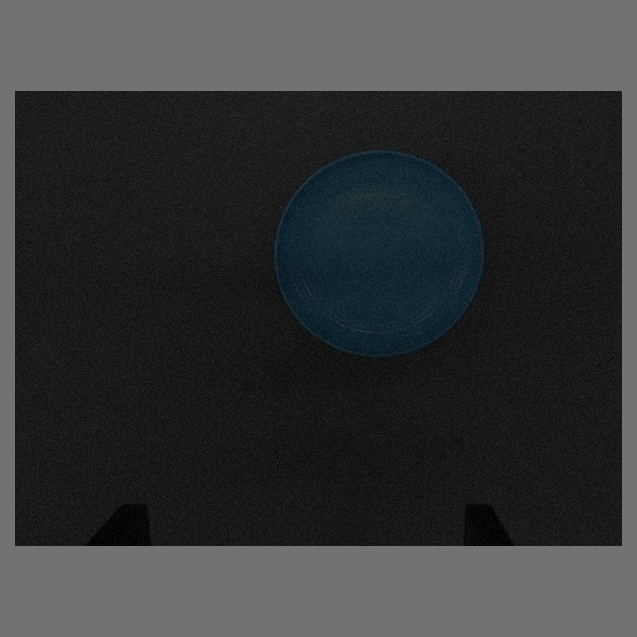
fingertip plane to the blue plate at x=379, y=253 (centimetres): 36.5
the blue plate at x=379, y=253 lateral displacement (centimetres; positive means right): +4.6
